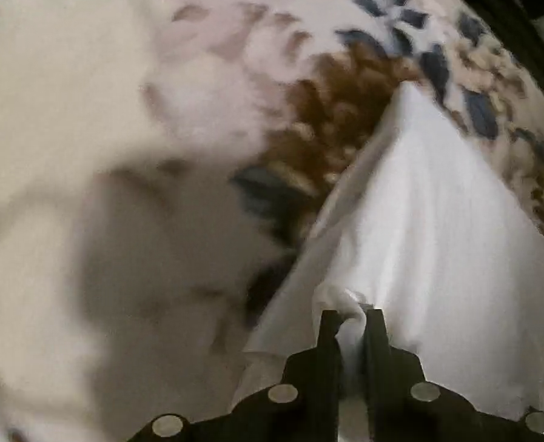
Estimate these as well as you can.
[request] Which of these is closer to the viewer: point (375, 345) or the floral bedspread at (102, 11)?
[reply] Point (375, 345) is the nearer one.
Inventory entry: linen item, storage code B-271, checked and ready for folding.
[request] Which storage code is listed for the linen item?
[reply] The linen item's storage code is B-271.
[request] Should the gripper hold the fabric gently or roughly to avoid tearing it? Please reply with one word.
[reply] Gently
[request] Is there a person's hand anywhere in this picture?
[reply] No, there isn't.
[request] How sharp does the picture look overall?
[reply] It looks rather soft and blurry, especially toward the left side.
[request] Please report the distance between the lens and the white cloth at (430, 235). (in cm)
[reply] Maybe 17.7 cm.
